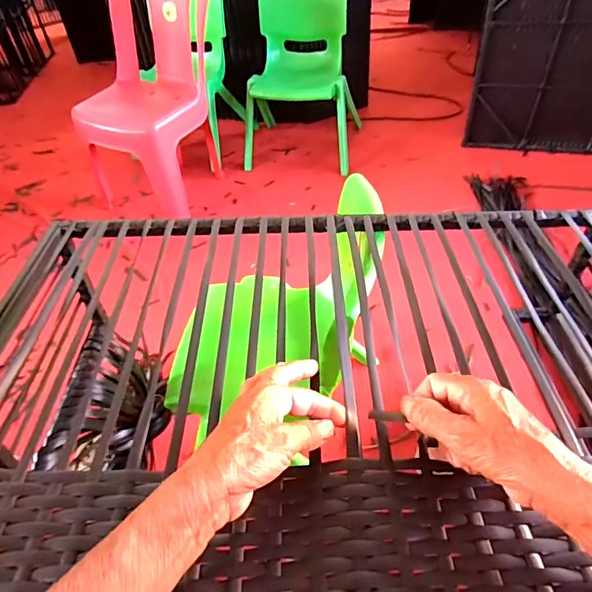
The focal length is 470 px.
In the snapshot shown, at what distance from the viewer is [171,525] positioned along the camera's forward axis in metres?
0.25

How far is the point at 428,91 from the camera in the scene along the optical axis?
6.616 ft

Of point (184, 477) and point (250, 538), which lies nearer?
point (184, 477)

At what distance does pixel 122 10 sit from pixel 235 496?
1557mm

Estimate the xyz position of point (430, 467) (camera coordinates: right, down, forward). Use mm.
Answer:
(96, 123, 334)

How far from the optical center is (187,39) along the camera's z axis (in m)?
1.42

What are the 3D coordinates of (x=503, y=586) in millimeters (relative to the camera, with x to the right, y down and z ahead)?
(124, 173, 277)

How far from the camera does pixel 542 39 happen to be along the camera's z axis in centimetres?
142.6

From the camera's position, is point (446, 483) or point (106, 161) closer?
point (446, 483)

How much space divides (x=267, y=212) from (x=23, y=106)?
151.4cm

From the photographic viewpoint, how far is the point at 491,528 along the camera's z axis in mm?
303

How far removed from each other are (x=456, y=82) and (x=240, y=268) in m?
1.59

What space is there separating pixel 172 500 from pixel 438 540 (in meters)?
0.17

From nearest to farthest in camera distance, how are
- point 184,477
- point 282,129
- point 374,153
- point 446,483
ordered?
point 184,477 → point 446,483 → point 374,153 → point 282,129

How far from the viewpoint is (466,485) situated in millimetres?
327

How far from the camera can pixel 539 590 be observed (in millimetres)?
275

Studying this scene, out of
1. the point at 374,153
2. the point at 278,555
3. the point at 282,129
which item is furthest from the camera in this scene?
the point at 282,129

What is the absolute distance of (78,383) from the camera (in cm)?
60.4

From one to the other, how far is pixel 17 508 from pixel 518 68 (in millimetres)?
1705

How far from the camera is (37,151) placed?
1884 millimetres

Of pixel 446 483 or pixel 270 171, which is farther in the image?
pixel 270 171

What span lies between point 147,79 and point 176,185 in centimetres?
45.0

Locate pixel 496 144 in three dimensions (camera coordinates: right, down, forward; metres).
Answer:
(0.707, -0.531, 1.659)
